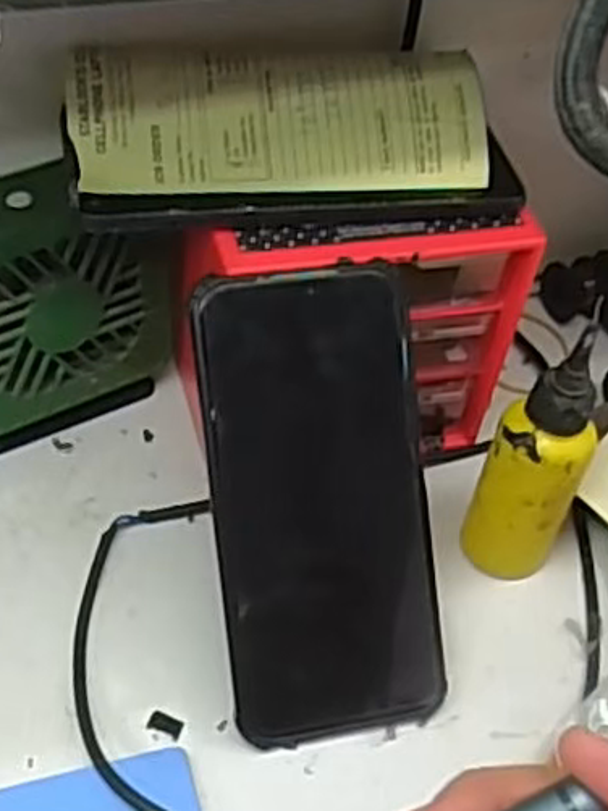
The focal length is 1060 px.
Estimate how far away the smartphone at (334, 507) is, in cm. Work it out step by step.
Opposite edges: (293, 273), (347, 735)
Physical span across the line of sight ≈ 16.5 cm
Span in the image = √((347 − 293)² + (735 − 273)²) = 465 px
Distance = focal length × physical span ÷ span in the image = 1060 × 16.5 ÷ 465 = 37.6 cm
